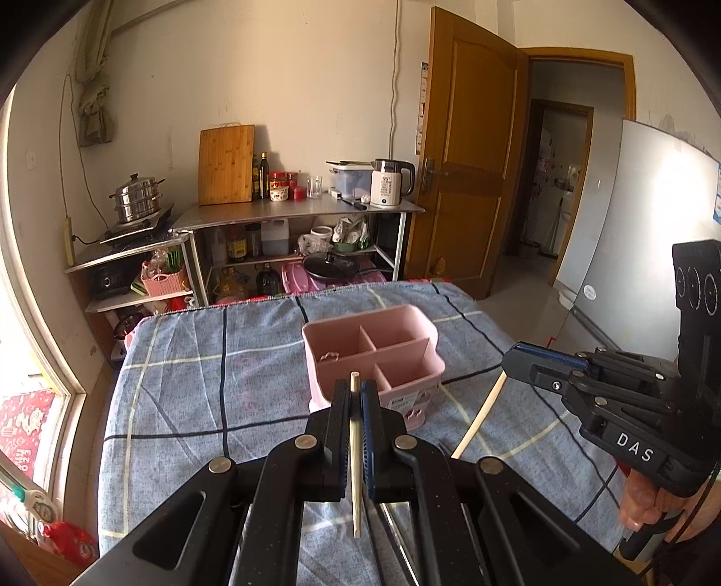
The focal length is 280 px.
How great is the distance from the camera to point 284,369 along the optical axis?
1.390 ft

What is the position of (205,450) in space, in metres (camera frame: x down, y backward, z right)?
(0.176, -0.290, -0.197)

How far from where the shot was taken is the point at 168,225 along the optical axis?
107.9cm

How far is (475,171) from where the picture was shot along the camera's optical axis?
53.66 inches

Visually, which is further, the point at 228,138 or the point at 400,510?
the point at 228,138

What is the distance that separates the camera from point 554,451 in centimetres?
30.4

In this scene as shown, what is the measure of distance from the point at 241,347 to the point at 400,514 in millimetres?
368

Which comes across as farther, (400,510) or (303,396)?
(303,396)

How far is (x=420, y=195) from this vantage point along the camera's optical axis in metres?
1.356

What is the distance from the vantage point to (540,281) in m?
2.490

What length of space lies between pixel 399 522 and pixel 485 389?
0.852 feet

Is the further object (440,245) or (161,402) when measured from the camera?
(440,245)

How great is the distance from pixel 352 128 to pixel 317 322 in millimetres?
1508

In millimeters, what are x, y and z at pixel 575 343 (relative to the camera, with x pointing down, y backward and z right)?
(106, -814, 835)

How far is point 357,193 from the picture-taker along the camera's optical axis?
136.5 cm

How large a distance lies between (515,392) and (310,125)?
1564 mm

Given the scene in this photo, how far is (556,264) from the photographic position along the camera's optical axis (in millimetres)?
2349

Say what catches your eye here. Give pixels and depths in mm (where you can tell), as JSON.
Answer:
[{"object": "pink divided utensil basket", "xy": [408, 355], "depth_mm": 330}, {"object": "wooden door", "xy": [464, 171], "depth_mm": 1342}, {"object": "kettle", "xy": [389, 182], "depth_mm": 1167}, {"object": "blue checked tablecloth", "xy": [189, 383], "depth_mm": 378}, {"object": "wooden chopstick", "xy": [356, 496]}, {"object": "fridge", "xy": [644, 252]}]
